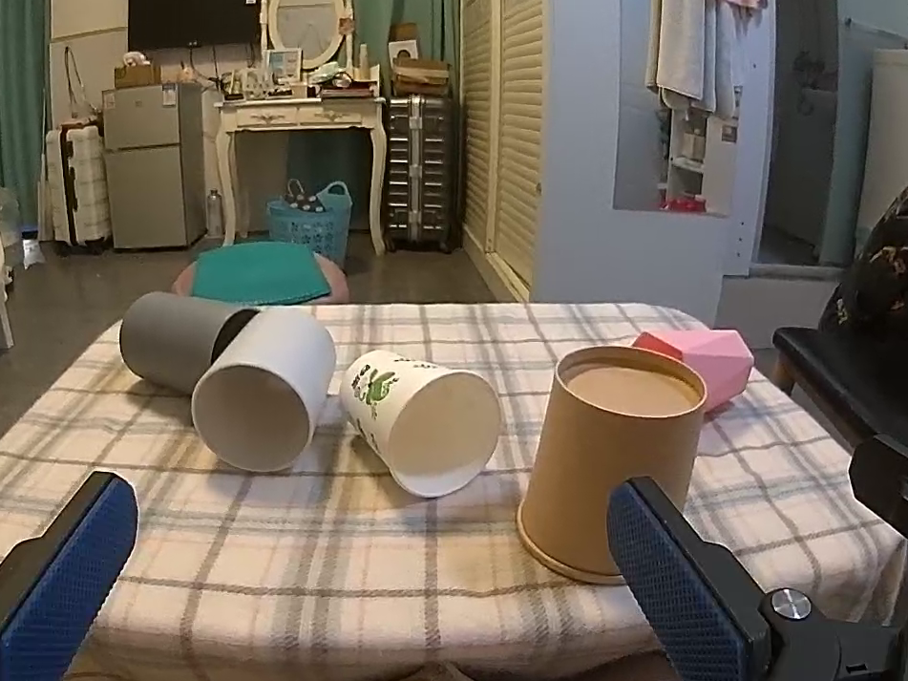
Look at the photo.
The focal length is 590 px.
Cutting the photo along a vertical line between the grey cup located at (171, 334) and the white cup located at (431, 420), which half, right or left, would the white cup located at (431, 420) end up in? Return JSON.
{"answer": "right"}
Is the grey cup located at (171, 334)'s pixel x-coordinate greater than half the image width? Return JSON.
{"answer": "no"}
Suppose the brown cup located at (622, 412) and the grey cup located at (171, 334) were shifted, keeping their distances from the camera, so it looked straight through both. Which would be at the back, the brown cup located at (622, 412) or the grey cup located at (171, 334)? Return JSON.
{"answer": "the grey cup"}
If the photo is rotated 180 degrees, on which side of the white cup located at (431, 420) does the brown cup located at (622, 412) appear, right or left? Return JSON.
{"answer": "left"}
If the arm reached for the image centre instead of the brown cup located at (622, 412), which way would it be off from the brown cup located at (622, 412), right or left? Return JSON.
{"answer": "left"}
